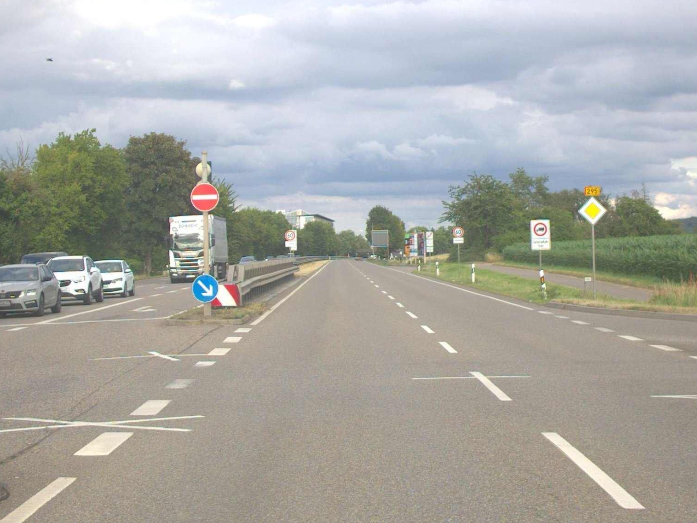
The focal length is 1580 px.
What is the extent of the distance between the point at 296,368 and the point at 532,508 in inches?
461

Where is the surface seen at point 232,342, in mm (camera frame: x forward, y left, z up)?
(25910, 1902, -1324)

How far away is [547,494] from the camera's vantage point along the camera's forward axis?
993 cm

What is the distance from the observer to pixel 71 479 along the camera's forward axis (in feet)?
34.5

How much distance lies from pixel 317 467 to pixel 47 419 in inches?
157

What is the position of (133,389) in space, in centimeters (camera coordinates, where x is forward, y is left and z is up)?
(1775, 242, -143)

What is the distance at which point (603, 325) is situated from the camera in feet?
108

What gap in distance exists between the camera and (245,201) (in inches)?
1326

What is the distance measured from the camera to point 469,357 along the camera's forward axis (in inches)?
898

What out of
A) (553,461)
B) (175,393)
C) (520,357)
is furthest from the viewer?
(520,357)

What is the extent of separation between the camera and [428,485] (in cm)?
1034

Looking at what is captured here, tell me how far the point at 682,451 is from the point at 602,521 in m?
3.39

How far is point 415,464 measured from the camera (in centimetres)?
1145

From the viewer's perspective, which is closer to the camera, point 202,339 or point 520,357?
point 520,357

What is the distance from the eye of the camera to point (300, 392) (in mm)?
17313

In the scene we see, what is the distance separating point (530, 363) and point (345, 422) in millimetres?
8140

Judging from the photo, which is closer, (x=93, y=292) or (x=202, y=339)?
(x=202, y=339)

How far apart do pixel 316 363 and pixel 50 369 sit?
363 centimetres

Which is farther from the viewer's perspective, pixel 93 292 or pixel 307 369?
pixel 93 292

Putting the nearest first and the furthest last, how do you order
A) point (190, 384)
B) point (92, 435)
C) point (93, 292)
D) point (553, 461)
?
point (553, 461)
point (92, 435)
point (190, 384)
point (93, 292)

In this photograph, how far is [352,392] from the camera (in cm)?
1731

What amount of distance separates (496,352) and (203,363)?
4909mm

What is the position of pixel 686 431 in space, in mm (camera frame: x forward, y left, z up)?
(13689, -2930, -1462)
